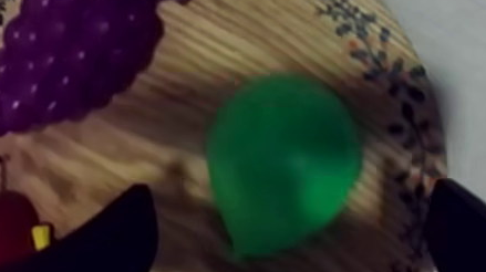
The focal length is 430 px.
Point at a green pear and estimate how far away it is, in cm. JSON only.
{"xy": [282, 166], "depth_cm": 15.8}
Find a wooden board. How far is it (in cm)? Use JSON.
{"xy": [216, 39], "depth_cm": 21.8}
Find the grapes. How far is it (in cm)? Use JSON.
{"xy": [65, 44], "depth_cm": 17.1}
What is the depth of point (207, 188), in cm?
22.2
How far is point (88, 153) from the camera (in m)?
0.226
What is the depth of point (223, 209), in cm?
17.7
